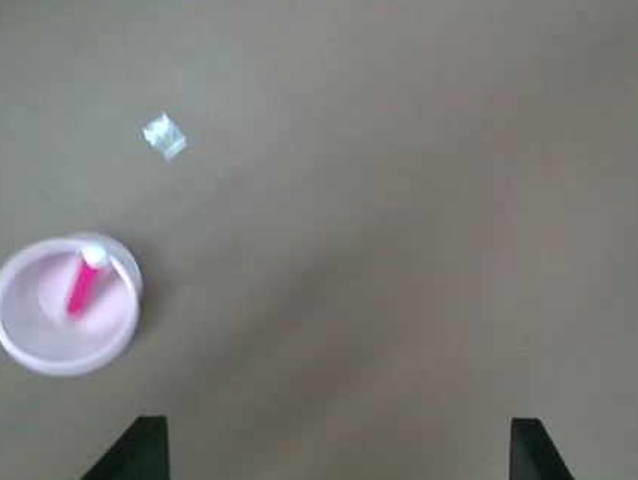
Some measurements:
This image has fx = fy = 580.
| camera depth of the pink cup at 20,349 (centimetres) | 41 |
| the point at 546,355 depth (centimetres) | 61 |
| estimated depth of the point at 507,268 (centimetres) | 60 |
